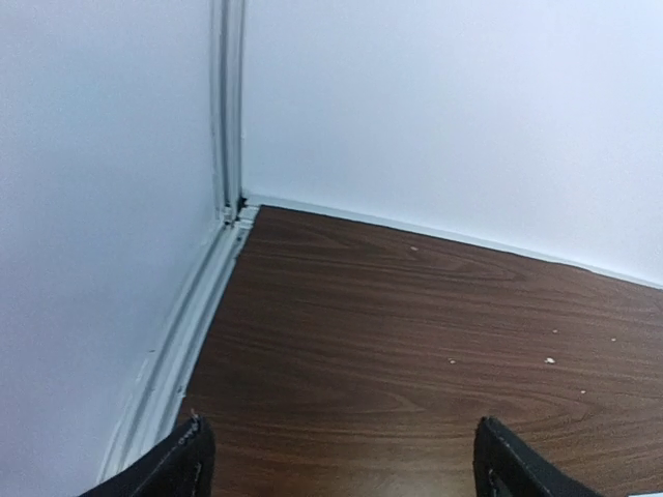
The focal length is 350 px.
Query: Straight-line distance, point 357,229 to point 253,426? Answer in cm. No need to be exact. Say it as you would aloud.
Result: twenty-seven centimetres
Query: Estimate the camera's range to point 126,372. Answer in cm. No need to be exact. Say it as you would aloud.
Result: twenty-six centimetres
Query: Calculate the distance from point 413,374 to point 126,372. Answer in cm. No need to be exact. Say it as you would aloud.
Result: twenty-six centimetres
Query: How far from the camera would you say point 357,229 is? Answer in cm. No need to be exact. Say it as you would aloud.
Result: forty-four centimetres
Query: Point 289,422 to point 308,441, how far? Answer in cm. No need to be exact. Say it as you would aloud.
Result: two centimetres
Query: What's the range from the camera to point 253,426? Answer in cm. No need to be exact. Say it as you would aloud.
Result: twenty-five centimetres
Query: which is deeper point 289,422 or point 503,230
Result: point 503,230
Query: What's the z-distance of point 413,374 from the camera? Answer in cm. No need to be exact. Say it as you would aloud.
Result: thirty centimetres
